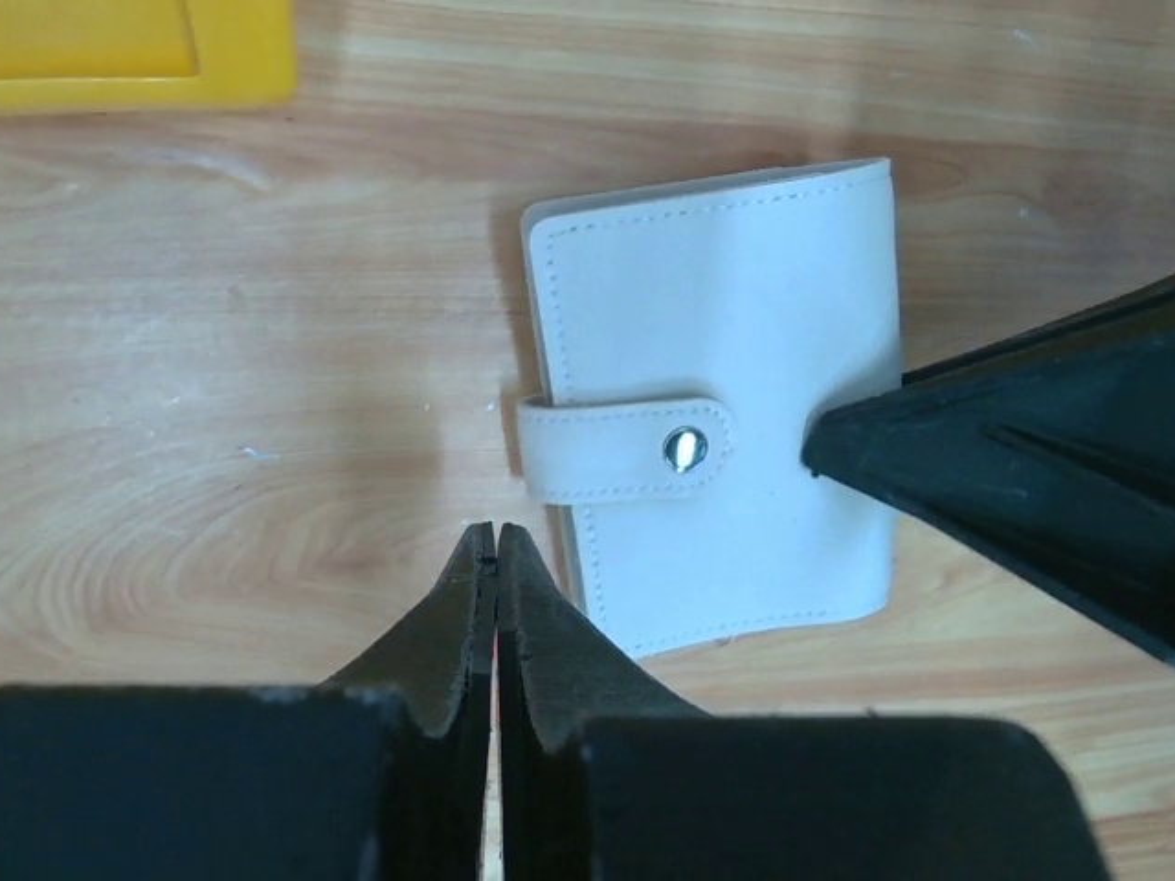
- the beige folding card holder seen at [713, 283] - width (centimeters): 7.9
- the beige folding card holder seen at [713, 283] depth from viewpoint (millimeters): 166
